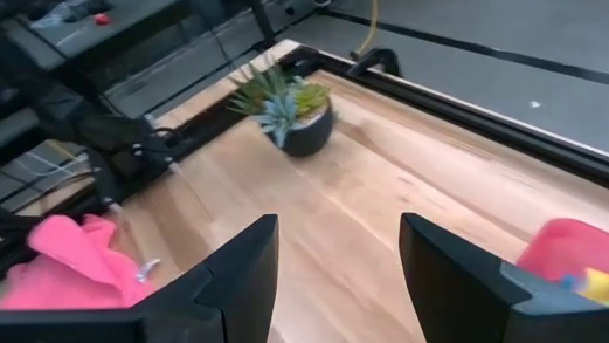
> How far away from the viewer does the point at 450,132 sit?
47.3 cm
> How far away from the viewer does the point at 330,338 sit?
33.7 cm
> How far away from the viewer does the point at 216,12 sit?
344.9 cm
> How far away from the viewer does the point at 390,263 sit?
37.1 cm
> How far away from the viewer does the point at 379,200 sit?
43.2 cm
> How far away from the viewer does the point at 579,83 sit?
165.1 cm
